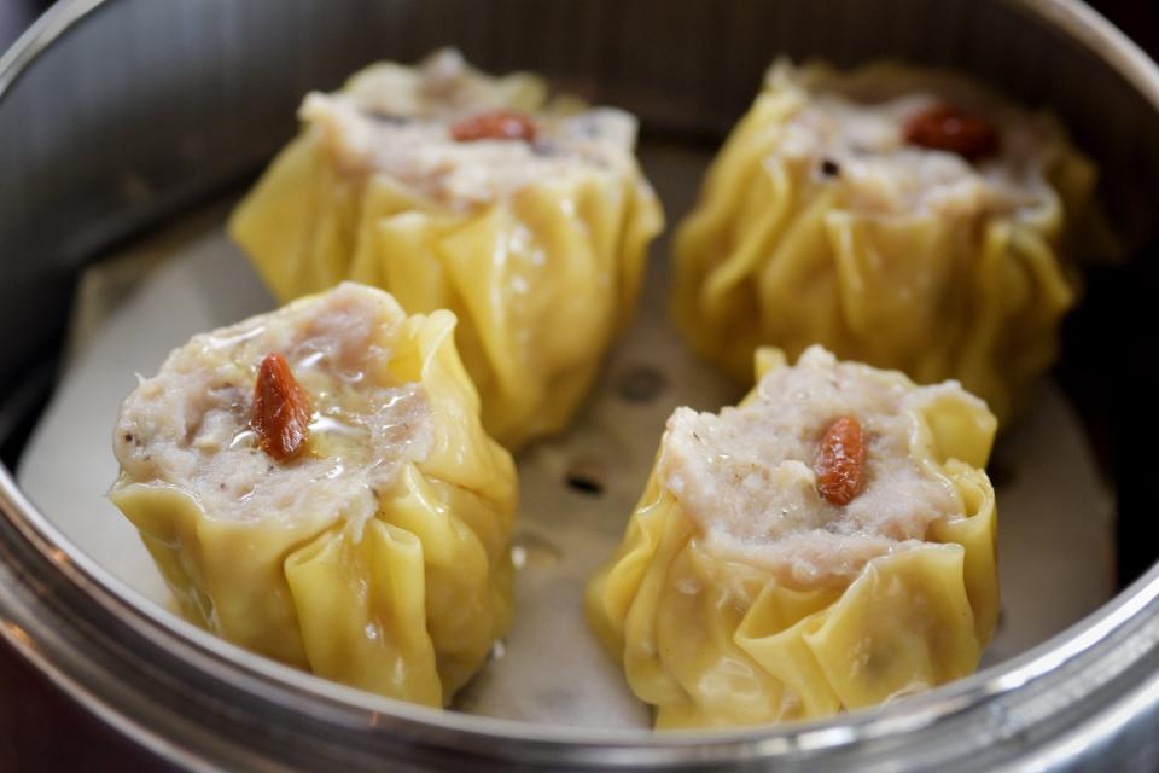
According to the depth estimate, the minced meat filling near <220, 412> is 24.0 cm from the camera.
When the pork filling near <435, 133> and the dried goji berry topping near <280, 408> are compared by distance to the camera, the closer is the dried goji berry topping.
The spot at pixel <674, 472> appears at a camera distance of 23.8 cm.
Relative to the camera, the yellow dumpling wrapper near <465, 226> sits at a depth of 26.9 cm.
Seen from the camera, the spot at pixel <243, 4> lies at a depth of 30.0 cm.
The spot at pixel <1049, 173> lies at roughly 28.5 cm from the camera.
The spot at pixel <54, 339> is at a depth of 29.3 cm.
